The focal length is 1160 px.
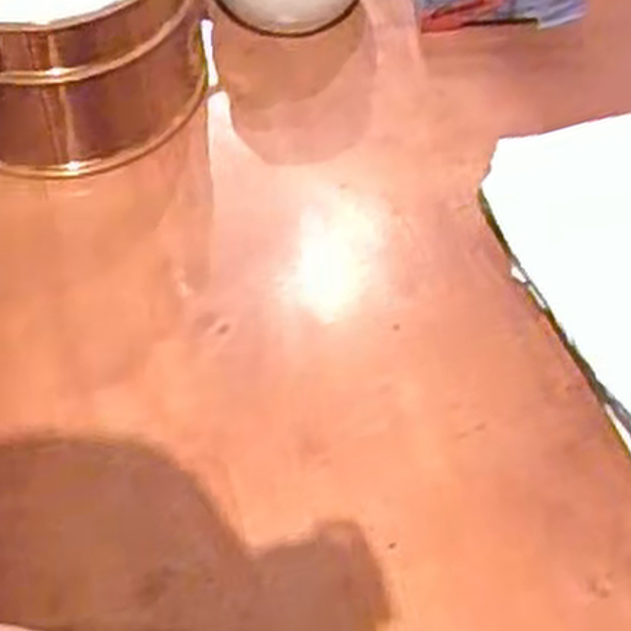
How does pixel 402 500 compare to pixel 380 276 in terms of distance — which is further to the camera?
pixel 380 276

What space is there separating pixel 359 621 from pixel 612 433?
181 millimetres

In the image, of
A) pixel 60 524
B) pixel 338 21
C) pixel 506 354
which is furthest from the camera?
pixel 338 21

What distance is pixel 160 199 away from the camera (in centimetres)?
74.6

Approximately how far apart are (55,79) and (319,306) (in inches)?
8.17

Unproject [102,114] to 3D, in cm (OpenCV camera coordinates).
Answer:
(-13.3, -12.6, 72.3)

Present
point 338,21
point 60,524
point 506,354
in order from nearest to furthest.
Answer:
point 60,524, point 506,354, point 338,21

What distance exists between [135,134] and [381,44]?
211 mm

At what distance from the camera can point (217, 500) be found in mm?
651

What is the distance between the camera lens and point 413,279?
2.361ft

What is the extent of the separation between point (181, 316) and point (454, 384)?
169 millimetres

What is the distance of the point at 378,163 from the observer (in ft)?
2.54

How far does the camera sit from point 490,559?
2.031 feet

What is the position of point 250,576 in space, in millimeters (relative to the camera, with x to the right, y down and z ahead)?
(-34, 136, 615)

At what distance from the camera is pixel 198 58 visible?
77.8cm

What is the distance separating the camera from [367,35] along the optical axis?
0.84m

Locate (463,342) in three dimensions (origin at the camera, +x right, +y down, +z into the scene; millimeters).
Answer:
(88, 16, 699)

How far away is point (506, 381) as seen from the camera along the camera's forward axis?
687mm

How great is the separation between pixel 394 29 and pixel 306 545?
412 millimetres

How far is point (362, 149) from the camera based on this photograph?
0.78 meters

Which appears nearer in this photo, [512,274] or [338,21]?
[512,274]

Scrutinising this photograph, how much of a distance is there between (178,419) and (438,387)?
0.501ft

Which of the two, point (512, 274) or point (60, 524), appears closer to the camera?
point (60, 524)
